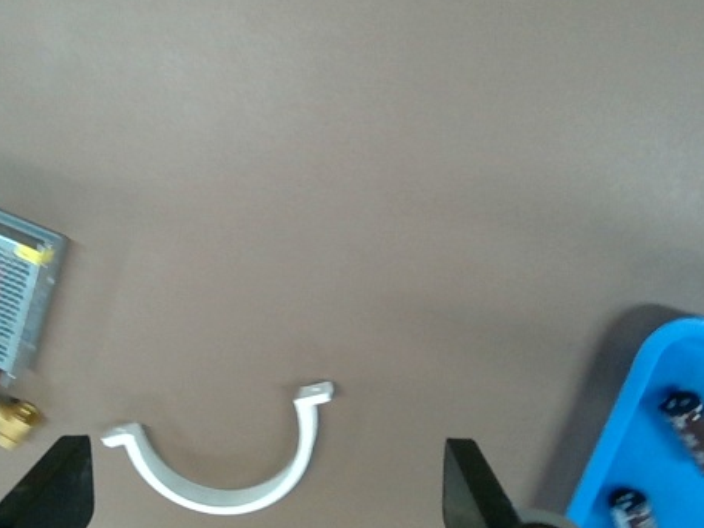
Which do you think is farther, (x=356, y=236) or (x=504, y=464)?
(x=504, y=464)

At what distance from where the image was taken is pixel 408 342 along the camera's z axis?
48.6 centimetres

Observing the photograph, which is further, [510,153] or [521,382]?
[521,382]

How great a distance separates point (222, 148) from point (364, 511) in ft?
1.08

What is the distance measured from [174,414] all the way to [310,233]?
20.1 centimetres

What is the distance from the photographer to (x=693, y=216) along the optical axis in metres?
0.45

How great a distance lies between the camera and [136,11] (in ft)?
1.44

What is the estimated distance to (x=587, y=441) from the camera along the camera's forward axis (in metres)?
0.50

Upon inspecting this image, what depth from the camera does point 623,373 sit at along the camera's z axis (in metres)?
0.48

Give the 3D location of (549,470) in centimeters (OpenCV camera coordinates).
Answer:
(15.9, 16.8, 50.3)

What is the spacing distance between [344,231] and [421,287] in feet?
0.24

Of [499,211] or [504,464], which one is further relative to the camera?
[504,464]

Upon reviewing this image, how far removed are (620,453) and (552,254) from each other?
17.1 cm

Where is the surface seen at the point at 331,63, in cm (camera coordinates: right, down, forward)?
(-1.5, -15.0, 44.2)

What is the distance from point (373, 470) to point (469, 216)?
228 mm

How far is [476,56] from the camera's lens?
43.6cm

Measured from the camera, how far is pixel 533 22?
430 mm

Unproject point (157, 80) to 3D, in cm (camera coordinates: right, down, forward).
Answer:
(-15.1, -14.3, 45.0)

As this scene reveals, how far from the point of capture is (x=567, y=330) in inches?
18.79

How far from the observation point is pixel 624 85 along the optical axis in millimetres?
437

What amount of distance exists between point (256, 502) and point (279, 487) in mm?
25
